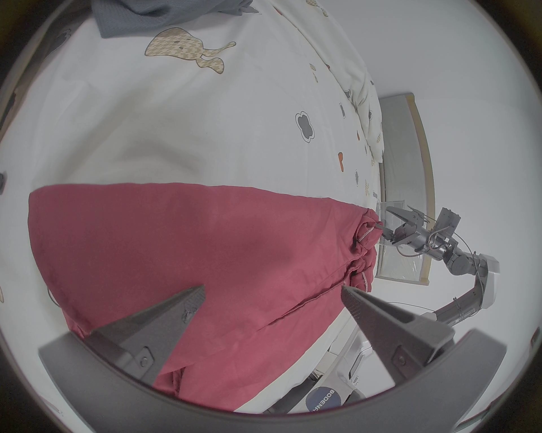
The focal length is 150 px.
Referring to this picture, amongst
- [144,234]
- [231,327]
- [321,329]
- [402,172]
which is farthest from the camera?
[402,172]

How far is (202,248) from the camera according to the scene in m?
0.084

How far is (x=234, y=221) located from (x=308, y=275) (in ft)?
0.375

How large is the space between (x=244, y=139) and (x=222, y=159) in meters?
0.030

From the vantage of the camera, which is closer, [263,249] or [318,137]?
[263,249]

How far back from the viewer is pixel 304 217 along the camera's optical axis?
0.147 metres

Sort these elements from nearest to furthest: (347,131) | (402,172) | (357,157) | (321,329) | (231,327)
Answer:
(231,327)
(321,329)
(347,131)
(357,157)
(402,172)

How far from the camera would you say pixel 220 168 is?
0.102 m

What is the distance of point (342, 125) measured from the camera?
30.9cm

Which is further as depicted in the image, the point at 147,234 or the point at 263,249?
the point at 263,249

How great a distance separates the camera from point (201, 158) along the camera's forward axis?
0.297 feet

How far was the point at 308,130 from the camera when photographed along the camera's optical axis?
18.9 cm

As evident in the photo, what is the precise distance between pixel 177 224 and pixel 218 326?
0.258 ft

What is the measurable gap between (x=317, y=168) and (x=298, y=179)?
0.056 meters

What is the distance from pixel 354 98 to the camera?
39.1cm

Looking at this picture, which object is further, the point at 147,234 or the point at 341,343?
the point at 341,343

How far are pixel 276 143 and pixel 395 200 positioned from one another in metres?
1.134

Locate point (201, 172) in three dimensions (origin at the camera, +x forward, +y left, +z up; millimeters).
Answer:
(92, 47, 31)

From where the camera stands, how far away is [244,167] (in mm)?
117

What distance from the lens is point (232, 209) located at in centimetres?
9.5

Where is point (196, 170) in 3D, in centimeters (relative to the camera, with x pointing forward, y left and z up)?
(8.9, 5.0, 3.2)

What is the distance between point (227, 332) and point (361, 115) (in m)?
0.713

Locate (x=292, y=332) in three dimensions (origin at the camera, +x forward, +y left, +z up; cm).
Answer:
(15.7, -2.7, -14.8)
